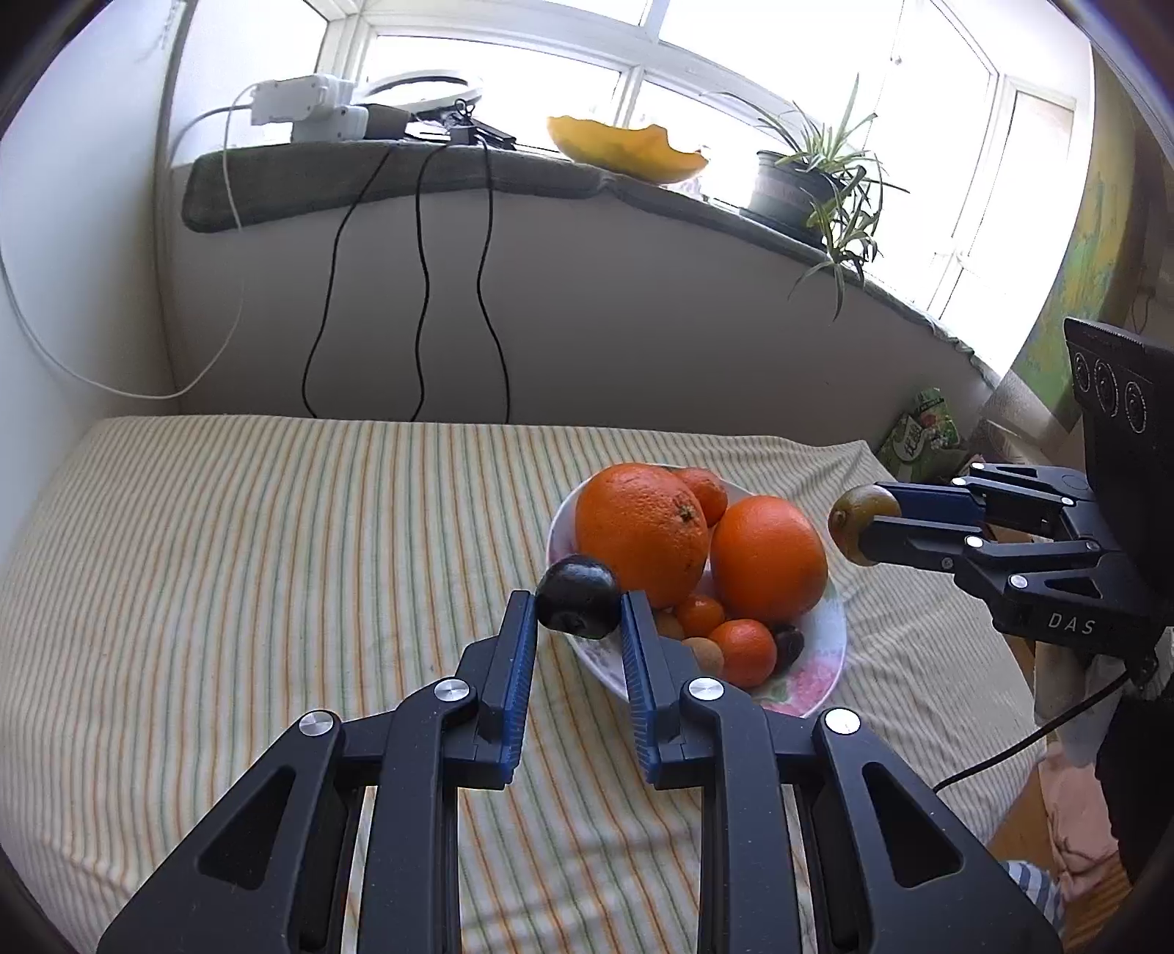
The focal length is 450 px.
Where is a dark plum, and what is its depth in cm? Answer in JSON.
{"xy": [578, 605], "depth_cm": 11.3}
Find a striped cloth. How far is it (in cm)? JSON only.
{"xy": [257, 558], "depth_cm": 19.2}
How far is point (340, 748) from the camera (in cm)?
6.1
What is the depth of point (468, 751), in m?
0.067
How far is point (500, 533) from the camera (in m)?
0.250
